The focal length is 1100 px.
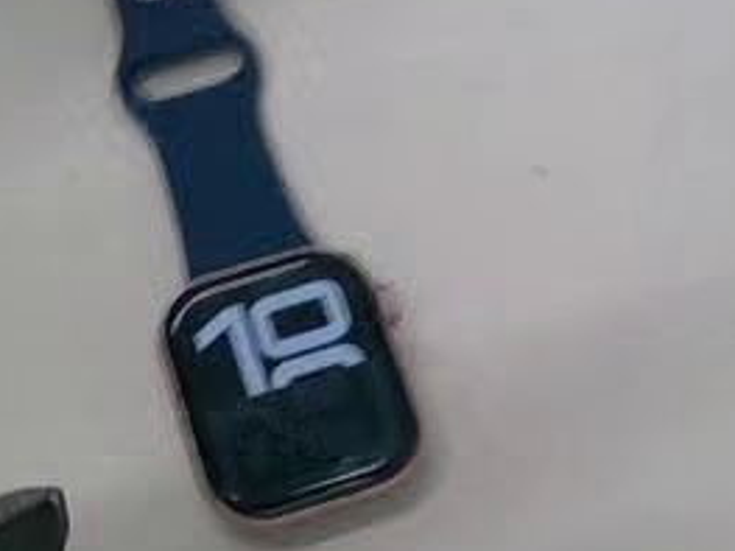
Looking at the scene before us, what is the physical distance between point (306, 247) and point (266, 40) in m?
0.048

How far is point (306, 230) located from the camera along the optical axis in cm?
18.7

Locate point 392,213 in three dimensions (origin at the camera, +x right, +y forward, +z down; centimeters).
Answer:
(0.4, 18.9, -1.0)

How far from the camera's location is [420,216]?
0.618ft

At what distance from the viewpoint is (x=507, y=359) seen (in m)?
0.173

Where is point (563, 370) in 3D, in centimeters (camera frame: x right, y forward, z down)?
(3.1, 17.1, 1.5)

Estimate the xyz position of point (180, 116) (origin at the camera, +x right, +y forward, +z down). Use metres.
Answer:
(-0.034, 0.201, -0.028)

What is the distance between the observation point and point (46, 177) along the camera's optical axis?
0.194 metres

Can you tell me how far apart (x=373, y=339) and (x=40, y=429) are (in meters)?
0.054

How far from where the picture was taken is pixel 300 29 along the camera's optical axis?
21.3 cm

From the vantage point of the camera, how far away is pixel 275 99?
0.203 metres

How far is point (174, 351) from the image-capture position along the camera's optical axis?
162mm

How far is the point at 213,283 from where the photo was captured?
167mm

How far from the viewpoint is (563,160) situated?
0.194 meters

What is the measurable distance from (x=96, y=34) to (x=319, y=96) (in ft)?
0.150
